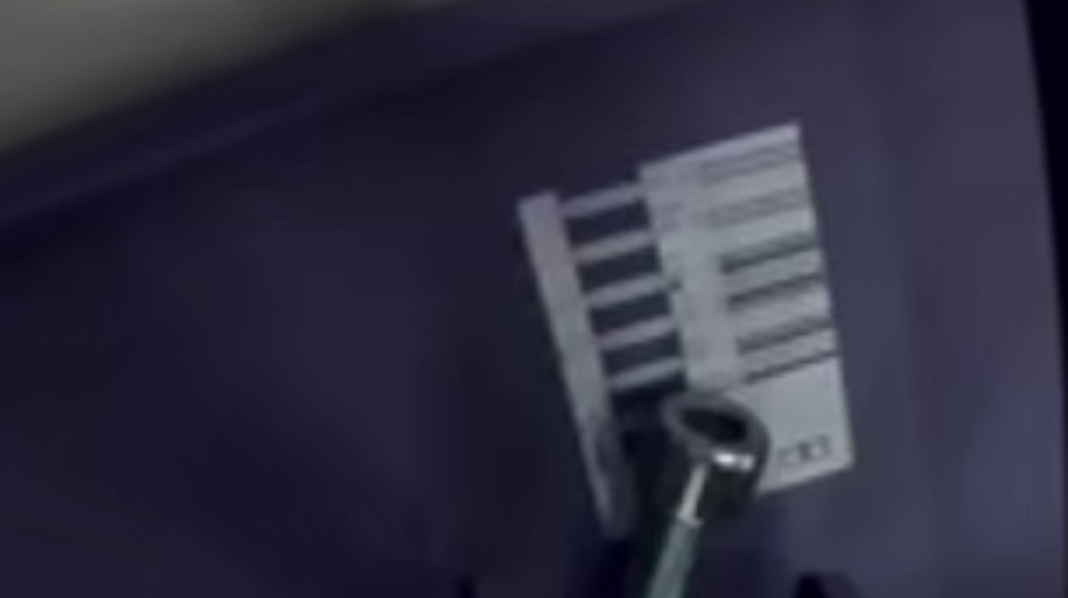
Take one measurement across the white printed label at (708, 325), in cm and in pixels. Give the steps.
Actual span ≈ 3.6 cm
Endpoints: (563, 364), (831, 294)
Apparent span = √((831 - 563)² + (364 - 294)²) = 277 px
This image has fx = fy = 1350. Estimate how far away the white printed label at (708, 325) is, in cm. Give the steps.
Distance = focal length · actual span / apparent span = 1350 · 3.6 / 277 = 17.5 cm
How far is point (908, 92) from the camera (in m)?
0.15
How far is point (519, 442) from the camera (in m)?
0.17
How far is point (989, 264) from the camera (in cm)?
16.3
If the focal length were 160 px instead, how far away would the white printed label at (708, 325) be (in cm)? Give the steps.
Distance = focal length · actual span / apparent span = 160 · 3.6 / 277 = 2.1 cm
